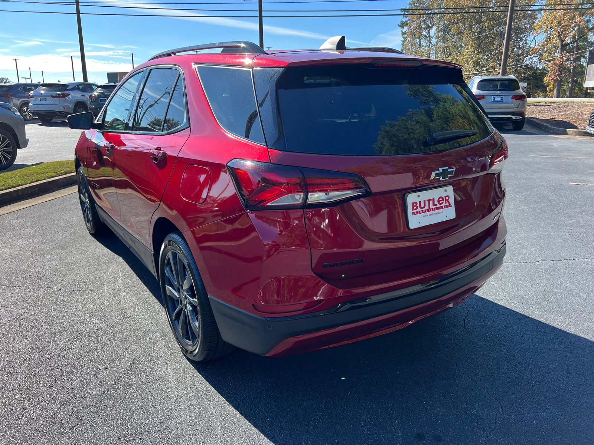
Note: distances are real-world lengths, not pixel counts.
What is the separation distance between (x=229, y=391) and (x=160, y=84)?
2048 millimetres

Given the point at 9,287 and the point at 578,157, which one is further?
the point at 578,157

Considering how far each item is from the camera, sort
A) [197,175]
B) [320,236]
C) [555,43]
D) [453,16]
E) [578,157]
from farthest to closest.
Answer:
[453,16], [555,43], [578,157], [197,175], [320,236]

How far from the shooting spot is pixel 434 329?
2.99 meters

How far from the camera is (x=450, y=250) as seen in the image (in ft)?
7.47

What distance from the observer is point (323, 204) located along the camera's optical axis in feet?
6.05

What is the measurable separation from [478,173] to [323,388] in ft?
4.65

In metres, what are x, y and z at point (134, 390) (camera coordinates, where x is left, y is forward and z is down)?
(0.89, 2.40, 0.92)

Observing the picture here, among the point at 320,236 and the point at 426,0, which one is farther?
the point at 426,0

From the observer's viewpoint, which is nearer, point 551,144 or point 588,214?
point 588,214

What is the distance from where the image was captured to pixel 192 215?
2.25 meters

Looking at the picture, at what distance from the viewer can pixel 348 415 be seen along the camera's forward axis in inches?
86.5

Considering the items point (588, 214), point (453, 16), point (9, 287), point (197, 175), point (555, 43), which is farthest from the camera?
point (453, 16)

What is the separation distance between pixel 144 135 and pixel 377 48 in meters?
1.66

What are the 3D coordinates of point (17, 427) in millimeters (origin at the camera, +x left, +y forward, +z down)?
(1367, 2152, 1001)

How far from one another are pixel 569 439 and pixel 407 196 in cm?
133

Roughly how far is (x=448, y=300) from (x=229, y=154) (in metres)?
1.35

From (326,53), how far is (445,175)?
0.90m

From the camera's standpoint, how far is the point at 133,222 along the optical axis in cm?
324

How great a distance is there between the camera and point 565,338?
2809mm

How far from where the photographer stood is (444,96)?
7.98 ft

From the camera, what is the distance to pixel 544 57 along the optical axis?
162 ft

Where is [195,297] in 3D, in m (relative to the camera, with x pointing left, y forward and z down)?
(0.57, 2.47, 0.42)
